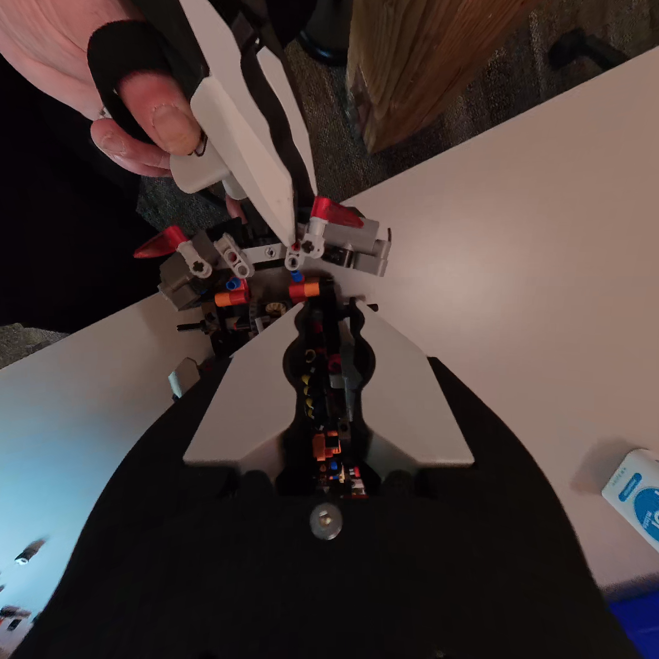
Let me check the distance from the spot at pixel column 163, row 329 to the spot at pixel column 543, row 417. Measure in centimetres.
Answer: approximately 27.3 centimetres
What is the depth value of the spot at pixel column 376, row 432, in centimetres?
Answer: approximately 6.9 centimetres
Along the viewing direction, how far away is the spot at pixel column 158, row 458, in centimetres?
Answer: approximately 6.3 centimetres
If I'm looking through this camera, how far away is the spot at pixel column 543, row 417, in centimetres?
Answer: approximately 20.1 centimetres
the spot at pixel column 163, row 329 or the spot at pixel column 473, row 181 nearer to camera
Answer: the spot at pixel column 473, row 181
From the camera's point of view, is the spot at pixel column 510, row 504 or the spot at pixel column 562, row 208 farther away?
Answer: the spot at pixel column 562, row 208
How much distance lies between the spot at pixel column 376, row 432 and the spot at pixel column 158, row 458, point to point, in centimetres?
Answer: approximately 5.1 centimetres
Any idea how far the spot at pixel column 562, row 208 is from the spot at pixel column 473, row 181, in centimetres?
Answer: approximately 5.3 centimetres
